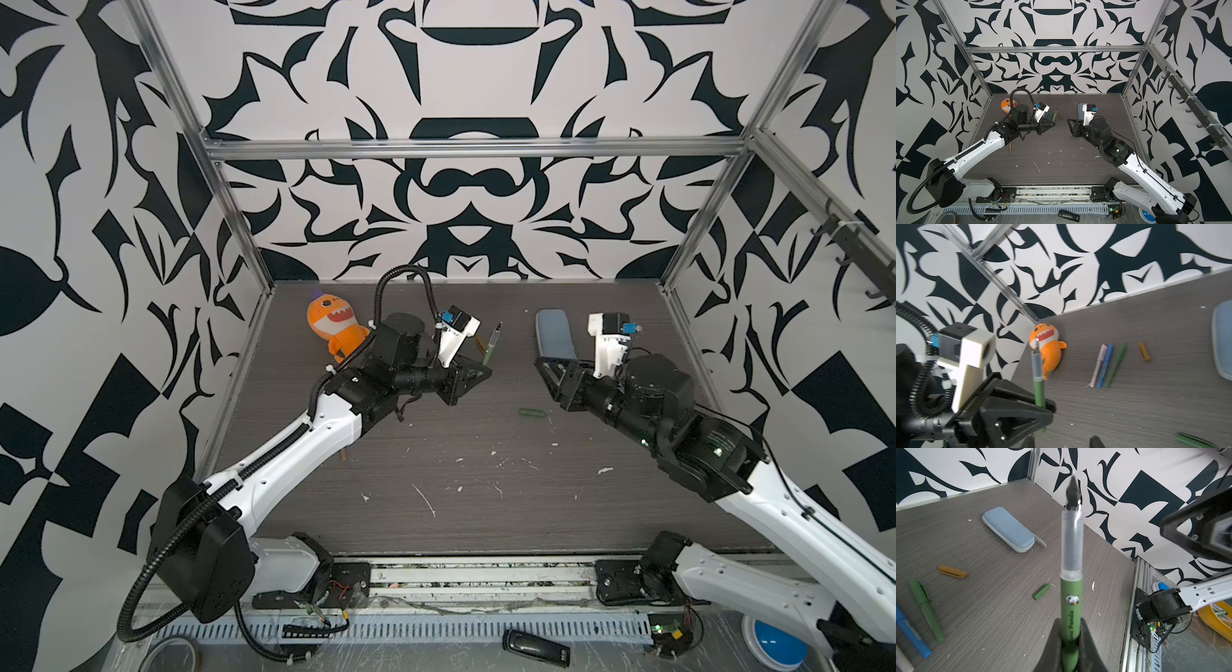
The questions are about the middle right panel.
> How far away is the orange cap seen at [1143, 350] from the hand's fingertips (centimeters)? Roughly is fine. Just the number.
42
